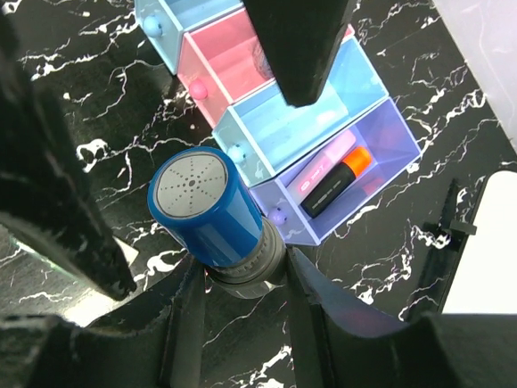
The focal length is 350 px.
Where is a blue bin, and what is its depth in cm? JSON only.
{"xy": [165, 14], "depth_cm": 30.7}
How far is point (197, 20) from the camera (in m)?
0.39
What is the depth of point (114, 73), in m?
0.36
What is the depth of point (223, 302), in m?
0.37
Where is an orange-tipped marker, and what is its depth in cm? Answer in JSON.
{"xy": [356, 163], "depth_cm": 41.1}
